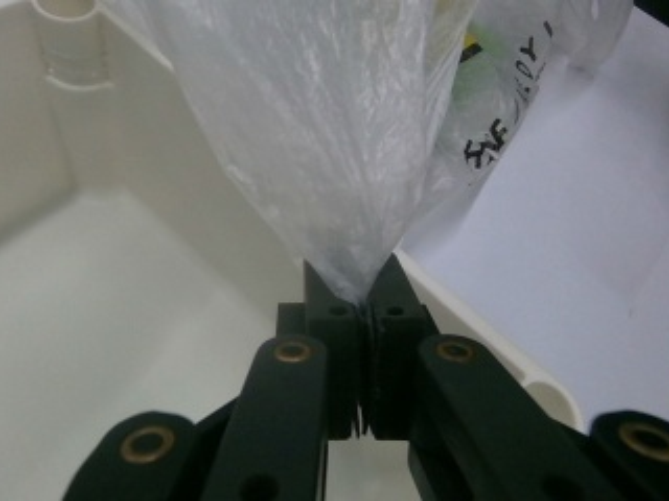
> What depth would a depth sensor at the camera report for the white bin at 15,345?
14.9cm
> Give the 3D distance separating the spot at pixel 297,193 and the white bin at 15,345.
12.1cm
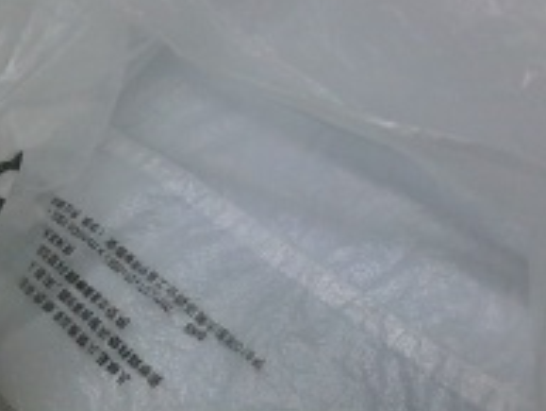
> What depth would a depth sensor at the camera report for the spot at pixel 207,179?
18.6cm
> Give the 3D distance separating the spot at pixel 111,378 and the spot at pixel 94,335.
1.4cm
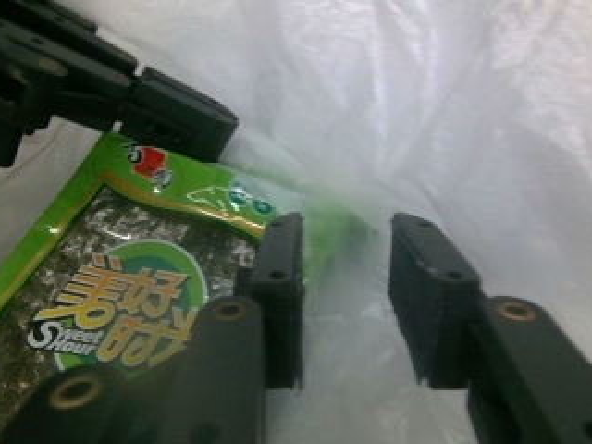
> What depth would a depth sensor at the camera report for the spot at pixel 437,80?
17.8cm
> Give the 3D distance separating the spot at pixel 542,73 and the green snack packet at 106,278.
19.6cm
